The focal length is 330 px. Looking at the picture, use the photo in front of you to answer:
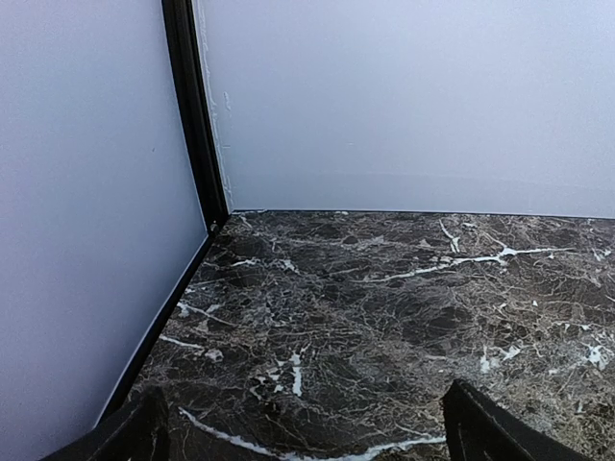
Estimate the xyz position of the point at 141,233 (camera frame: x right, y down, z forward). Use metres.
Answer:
(-0.173, 0.002, 0.334)

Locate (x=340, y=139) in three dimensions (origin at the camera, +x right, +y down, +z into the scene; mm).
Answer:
(54, -121, 421)

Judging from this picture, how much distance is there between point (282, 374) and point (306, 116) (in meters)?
0.314

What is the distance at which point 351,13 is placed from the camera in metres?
0.331

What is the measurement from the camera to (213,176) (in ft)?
1.519

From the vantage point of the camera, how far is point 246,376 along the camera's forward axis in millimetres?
235

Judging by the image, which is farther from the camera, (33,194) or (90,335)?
(90,335)

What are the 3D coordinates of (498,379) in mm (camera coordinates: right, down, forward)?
(151, 113, 202)

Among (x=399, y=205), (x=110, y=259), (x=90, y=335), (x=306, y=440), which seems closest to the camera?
(x=306, y=440)

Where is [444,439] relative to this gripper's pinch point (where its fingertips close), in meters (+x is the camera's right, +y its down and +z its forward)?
(0.093, 0.083, 0.081)

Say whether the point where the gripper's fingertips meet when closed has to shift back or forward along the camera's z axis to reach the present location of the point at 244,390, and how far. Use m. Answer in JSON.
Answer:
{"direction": "forward", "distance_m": 0.132}

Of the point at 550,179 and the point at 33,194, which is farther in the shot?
the point at 550,179

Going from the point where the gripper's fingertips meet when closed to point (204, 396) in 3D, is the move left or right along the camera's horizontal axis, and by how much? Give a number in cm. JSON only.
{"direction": "left", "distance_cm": 7.4}

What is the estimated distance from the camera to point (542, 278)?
0.285 m

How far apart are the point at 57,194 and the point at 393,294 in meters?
0.307

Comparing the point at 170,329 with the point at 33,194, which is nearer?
the point at 33,194

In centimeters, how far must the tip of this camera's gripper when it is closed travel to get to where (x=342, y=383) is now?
14.6

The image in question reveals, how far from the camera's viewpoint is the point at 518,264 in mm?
308

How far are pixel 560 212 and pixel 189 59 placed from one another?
23.16 inches

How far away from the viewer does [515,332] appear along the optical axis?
0.773ft

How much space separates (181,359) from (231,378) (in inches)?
1.98

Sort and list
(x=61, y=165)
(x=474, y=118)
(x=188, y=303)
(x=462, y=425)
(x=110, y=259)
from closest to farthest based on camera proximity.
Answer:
(x=462, y=425) → (x=61, y=165) → (x=110, y=259) → (x=188, y=303) → (x=474, y=118)

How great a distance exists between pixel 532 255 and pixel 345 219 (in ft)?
0.785

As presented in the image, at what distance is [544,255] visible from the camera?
312 mm

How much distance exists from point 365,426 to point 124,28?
0.430 m

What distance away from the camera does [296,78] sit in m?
0.387

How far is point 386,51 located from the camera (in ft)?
1.143
